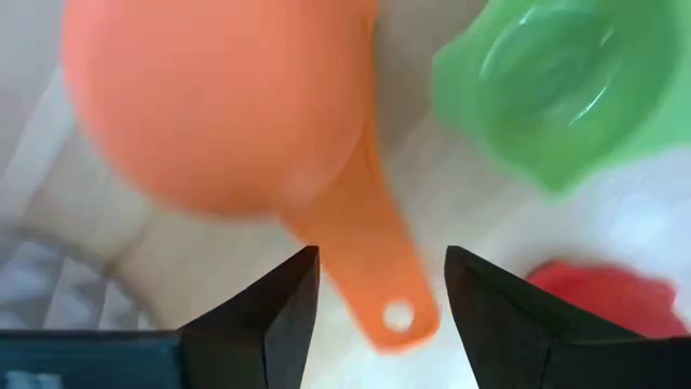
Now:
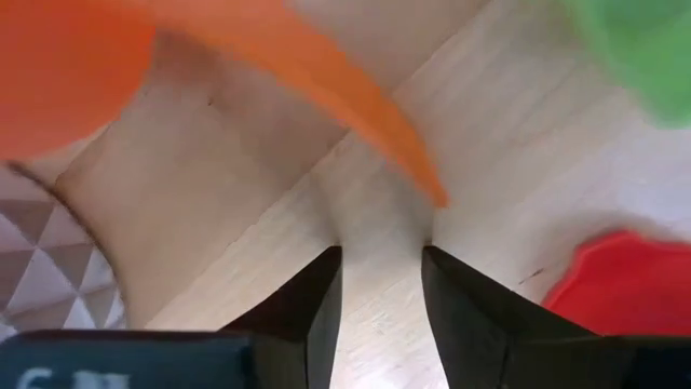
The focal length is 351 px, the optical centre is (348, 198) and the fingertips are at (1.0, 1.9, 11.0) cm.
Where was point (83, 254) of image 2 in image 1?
[135, 315]
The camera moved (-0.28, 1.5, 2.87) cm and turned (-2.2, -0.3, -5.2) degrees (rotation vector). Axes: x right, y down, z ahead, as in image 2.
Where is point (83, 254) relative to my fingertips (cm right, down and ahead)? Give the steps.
Same point in image 1: (135, 315)
Lens distortion: small
Without the rotation = (135, 315) rotated by (2.2, 0.3, 5.2) degrees = (131, 281)
Shift in x = 131 - 83 = 48 px
Pixels from centre = 131 - 348 = -217 px
Depth = (focal length · move right - pixels from centre · move ahead) / shift = (351 · (-0.28) - (-217) · 2.87) / 48 = (-98.28 - (-622.79)) / 48 = 524.51 / 48 = 10.9 cm
Right of the camera ≈ -8.4 cm
Down from the camera ≈ 1.8 cm
From the fingertips = (right, down, depth) - fingertips = (-8.4, 1.8, 10.9) - (1.0, 1.9, 11.0) = (-9.4, -0.1, -0.1) cm
Between the fingers? no
